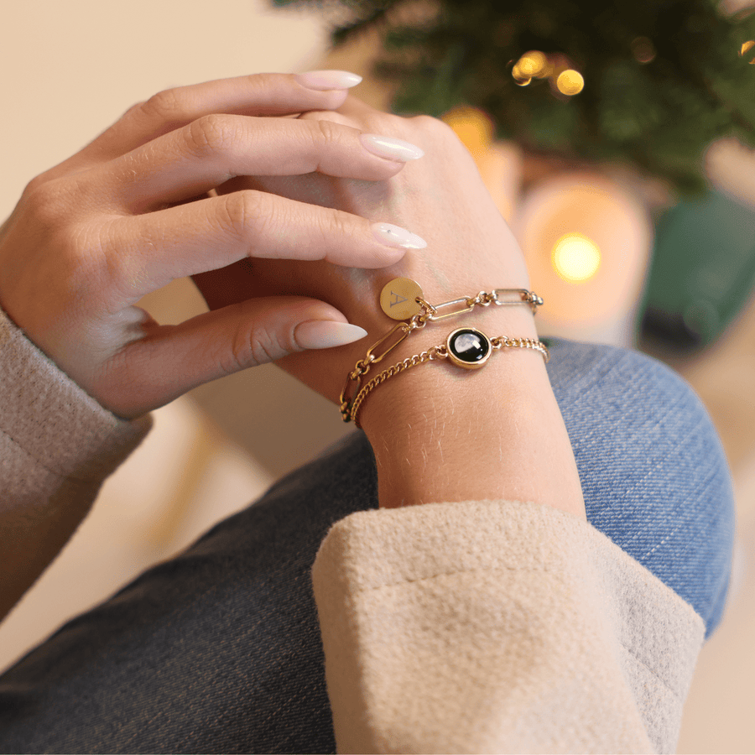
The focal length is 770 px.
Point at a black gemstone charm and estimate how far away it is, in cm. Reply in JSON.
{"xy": [468, 348], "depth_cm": 20.1}
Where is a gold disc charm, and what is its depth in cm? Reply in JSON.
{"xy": [401, 299], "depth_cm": 20.7}
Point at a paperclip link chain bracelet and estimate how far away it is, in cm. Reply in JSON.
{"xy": [420, 324], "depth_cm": 20.5}
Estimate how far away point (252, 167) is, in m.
0.198
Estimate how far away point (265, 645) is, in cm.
20.6
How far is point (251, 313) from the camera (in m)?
0.207
